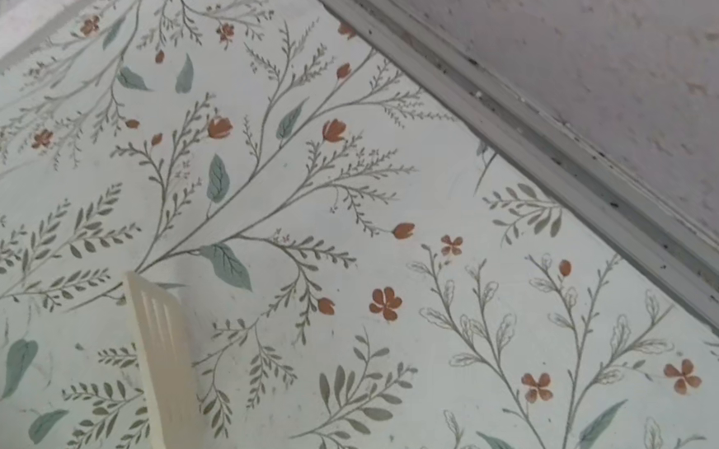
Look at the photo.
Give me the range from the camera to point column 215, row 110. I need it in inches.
13.9 inches.
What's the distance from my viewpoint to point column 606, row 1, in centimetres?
Roughly 28.6 centimetres.
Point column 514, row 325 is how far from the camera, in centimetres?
The depth is 28.1 centimetres.
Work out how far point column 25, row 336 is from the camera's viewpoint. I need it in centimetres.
Point column 25, row 336 sits about 30.6 centimetres away.
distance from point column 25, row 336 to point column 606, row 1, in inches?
Roughly 14.1 inches in a straight line.
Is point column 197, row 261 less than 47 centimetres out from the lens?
yep
